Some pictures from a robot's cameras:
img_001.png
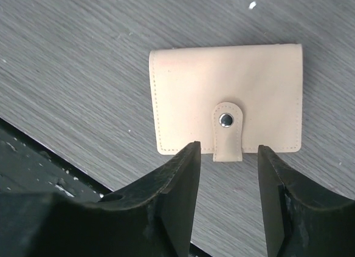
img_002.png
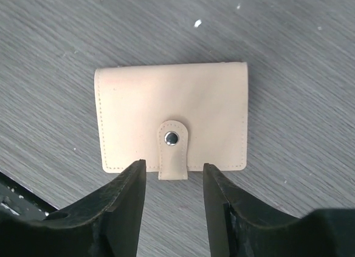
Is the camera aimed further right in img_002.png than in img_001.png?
yes
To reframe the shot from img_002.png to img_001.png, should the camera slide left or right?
left
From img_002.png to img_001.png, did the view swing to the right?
no
